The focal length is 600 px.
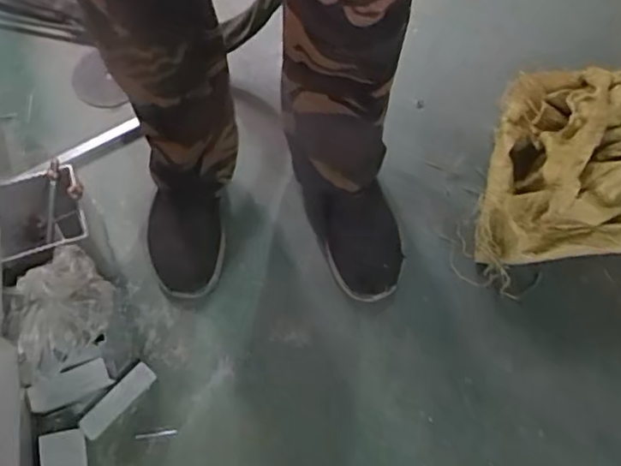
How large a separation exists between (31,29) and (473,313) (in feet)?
2.717

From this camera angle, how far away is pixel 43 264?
0.665m

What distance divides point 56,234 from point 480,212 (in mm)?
565

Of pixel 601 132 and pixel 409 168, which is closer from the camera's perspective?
pixel 601 132

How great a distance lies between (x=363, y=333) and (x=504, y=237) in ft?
0.789

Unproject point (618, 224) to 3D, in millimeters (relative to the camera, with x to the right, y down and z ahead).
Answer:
(411, -12, 809)

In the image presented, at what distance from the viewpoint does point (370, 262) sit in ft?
2.631

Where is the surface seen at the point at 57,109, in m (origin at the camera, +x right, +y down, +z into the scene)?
(-0.401, -0.196, 0.951)

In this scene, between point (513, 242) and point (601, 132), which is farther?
point (513, 242)

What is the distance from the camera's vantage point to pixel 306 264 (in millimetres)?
877

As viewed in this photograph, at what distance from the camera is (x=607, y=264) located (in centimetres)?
92.7

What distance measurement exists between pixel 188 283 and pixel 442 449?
40.8cm

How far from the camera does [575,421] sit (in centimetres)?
81.2

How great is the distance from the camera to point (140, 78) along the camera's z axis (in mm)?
669

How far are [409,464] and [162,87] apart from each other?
1.891 feet

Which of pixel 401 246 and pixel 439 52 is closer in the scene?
pixel 401 246

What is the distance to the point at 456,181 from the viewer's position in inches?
36.36

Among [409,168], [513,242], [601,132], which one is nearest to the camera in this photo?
[601,132]

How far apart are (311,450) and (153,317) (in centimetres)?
28.1

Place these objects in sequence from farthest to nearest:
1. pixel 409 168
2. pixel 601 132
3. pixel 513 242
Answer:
pixel 409 168 → pixel 513 242 → pixel 601 132

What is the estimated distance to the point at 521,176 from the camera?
910 millimetres

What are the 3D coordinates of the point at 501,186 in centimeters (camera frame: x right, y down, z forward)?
(28.5, -7.0, 90.1)

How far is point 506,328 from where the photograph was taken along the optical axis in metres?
0.859
